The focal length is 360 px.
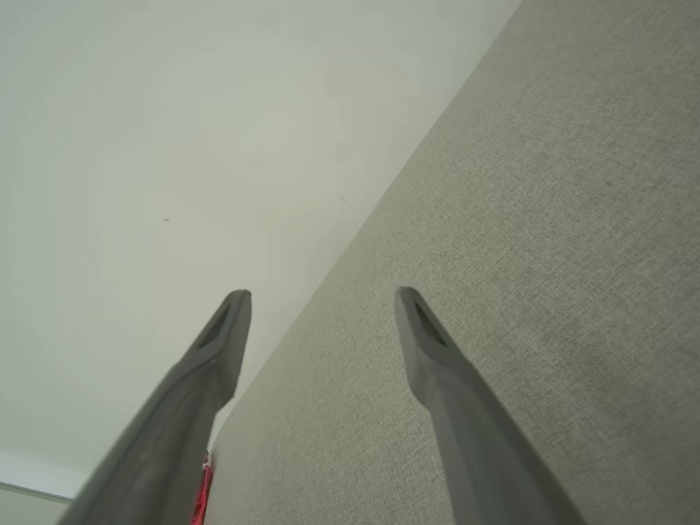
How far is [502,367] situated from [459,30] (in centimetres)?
51.5

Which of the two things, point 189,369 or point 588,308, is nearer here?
point 189,369

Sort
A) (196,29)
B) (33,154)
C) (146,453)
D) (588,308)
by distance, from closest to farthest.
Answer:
(146,453), (588,308), (196,29), (33,154)

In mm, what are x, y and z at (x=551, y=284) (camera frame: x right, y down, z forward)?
(102, 11, 182)

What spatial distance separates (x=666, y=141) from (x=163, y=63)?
58.6 centimetres

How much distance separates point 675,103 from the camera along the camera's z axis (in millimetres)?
169

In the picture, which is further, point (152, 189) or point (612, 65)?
point (152, 189)

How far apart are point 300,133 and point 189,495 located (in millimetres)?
575

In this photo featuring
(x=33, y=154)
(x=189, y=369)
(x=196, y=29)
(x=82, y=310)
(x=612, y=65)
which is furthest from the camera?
(x=82, y=310)

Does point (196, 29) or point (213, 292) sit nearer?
point (196, 29)

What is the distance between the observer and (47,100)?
52.3 centimetres

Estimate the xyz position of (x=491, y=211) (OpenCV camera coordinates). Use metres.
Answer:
(0.095, -0.034, 0.244)

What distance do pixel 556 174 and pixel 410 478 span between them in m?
0.197

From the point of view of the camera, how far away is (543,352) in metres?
0.171

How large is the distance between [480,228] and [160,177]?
547mm

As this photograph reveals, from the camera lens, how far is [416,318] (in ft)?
0.320

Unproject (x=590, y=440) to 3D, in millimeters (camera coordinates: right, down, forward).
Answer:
(98, 72, 139)

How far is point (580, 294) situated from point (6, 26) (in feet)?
2.399

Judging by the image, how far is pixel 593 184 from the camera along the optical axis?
188mm

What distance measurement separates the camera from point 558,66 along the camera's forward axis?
25.6 cm

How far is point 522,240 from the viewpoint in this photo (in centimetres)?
21.0

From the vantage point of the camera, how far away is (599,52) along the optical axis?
227mm

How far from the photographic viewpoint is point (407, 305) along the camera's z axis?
103 mm
